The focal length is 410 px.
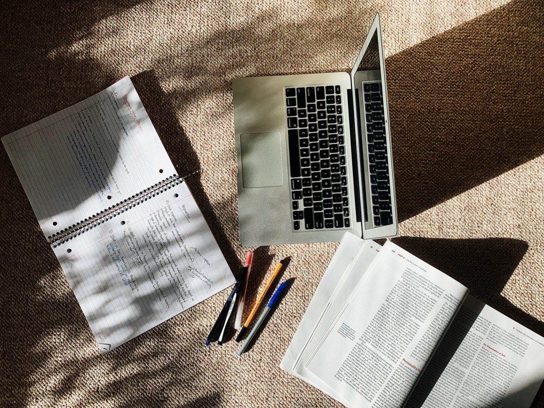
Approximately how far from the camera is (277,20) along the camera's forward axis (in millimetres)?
909

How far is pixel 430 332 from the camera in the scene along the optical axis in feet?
2.57

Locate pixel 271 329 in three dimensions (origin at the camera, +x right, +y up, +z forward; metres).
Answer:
(0.00, -0.26, 0.85)

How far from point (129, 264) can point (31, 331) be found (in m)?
0.24

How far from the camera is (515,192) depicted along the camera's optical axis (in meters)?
0.87

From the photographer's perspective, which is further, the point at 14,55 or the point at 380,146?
the point at 14,55

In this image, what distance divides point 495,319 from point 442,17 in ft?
2.11

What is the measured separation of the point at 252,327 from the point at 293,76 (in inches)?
21.0

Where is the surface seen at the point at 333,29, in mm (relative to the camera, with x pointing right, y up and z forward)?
(133, 381, 904)

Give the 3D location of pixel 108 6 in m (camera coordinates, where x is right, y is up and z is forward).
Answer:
(-0.36, 0.44, 0.92)

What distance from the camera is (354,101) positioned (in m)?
0.84

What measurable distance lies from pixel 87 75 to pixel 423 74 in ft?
2.38

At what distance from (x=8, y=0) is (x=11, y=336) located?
724 millimetres

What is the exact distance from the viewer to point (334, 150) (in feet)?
2.81

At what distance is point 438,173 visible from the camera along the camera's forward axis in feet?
2.86

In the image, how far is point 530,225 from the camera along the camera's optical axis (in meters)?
0.86

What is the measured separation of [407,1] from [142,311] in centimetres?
87

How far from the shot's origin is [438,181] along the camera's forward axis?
871 millimetres

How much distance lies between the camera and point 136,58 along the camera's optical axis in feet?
2.98
